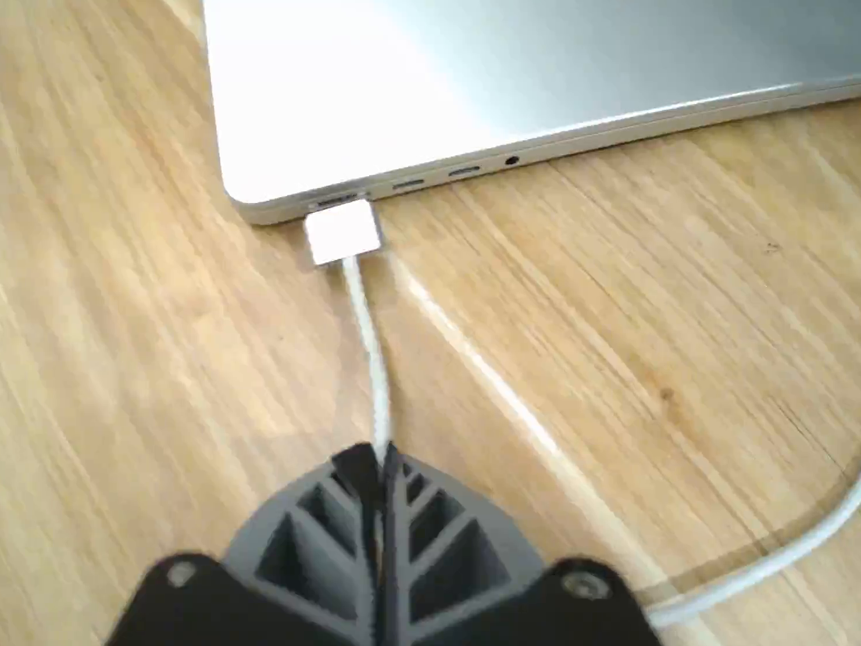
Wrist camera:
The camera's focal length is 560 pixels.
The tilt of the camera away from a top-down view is 18°.
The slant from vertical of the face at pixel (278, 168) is 88°.
